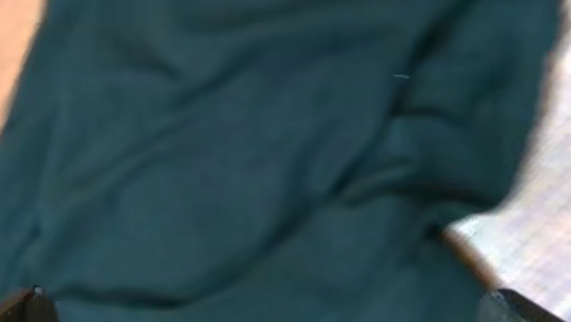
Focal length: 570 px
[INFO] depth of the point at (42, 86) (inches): 12.8
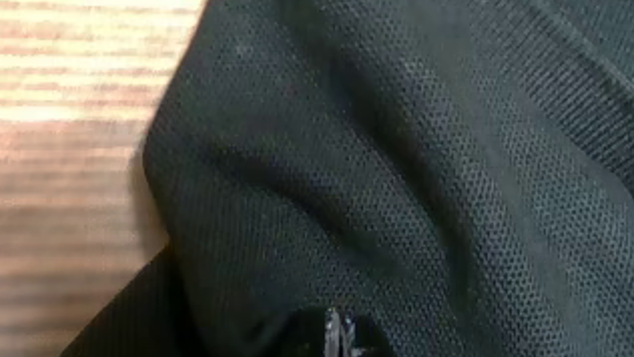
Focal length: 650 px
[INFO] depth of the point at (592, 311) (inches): 4.2
